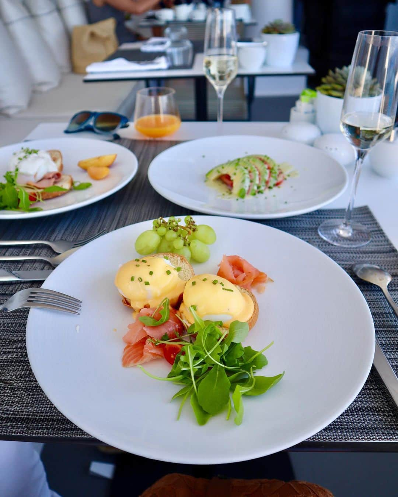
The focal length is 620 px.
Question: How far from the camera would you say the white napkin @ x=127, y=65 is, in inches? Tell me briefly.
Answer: The camera sees the white napkin @ x=127, y=65 at a depth of 59.3 inches.

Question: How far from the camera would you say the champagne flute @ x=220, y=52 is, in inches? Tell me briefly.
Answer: The camera sees the champagne flute @ x=220, y=52 at a depth of 38.0 inches.

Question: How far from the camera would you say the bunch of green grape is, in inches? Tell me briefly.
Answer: The camera sees the bunch of green grape at a depth of 26.0 inches.

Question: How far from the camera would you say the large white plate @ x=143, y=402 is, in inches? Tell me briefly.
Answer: The camera sees the large white plate @ x=143, y=402 at a depth of 20.6 inches.

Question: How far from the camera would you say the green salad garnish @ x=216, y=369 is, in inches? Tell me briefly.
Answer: The camera sees the green salad garnish @ x=216, y=369 at a depth of 20.8 inches.

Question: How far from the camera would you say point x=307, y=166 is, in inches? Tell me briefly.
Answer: The camera sees point x=307, y=166 at a depth of 33.8 inches.

